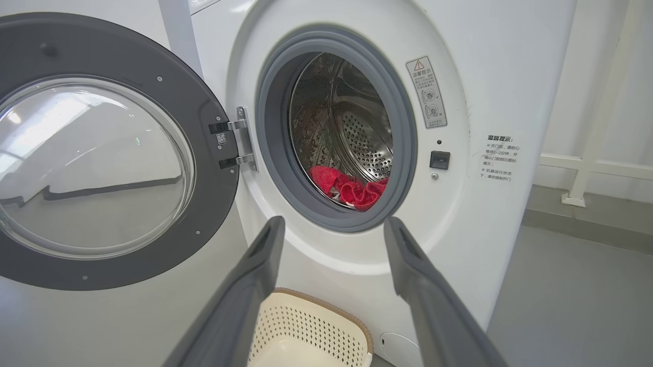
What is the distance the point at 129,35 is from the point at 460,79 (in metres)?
0.45

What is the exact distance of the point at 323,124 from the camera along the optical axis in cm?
65.7

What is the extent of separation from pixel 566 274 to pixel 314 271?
67.0cm

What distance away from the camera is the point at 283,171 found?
1.674 feet

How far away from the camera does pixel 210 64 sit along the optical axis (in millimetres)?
473

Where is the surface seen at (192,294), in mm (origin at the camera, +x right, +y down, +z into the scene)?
(-378, 322, 700)

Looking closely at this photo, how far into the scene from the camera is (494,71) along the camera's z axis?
0.22 meters

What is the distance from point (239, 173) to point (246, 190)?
4.2cm

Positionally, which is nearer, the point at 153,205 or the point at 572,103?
the point at 153,205

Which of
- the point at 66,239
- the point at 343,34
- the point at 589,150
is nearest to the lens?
the point at 343,34

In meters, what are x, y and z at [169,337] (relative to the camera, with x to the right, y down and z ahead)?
(-0.371, 0.372, 0.579)

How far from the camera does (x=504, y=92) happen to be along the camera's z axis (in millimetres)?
218

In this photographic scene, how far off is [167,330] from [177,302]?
0.09m

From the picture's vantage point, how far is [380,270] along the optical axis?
396 mm

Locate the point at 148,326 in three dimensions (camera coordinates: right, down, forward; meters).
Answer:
(-0.445, 0.367, 0.611)

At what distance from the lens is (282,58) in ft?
1.24

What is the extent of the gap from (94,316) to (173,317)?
0.23 meters

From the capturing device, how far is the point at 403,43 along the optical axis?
0.890 feet

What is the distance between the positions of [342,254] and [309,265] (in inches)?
3.60

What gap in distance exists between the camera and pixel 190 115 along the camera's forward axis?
1.429 feet

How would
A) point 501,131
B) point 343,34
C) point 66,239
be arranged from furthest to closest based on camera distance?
point 66,239 > point 343,34 > point 501,131

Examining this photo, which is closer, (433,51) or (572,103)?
(433,51)

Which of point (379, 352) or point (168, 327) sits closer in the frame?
point (379, 352)
